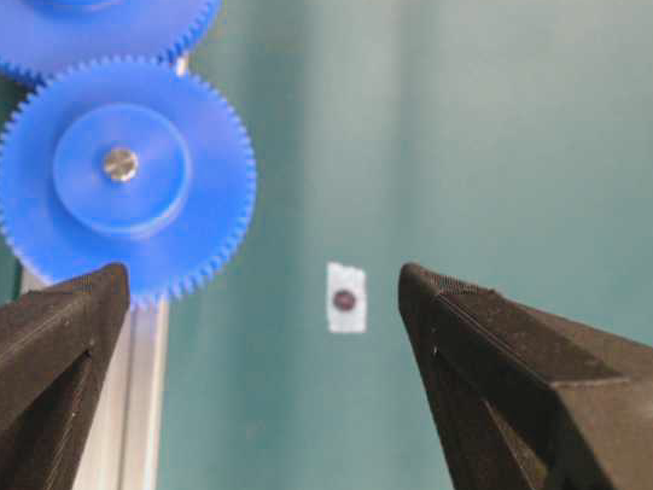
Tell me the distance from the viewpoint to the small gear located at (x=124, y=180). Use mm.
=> 287
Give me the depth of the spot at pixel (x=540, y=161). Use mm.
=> 407
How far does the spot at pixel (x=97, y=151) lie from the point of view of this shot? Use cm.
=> 29.1
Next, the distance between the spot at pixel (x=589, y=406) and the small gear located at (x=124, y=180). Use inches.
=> 8.9
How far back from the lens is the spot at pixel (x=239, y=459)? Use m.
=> 0.340
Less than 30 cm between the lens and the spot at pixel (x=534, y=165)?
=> No.
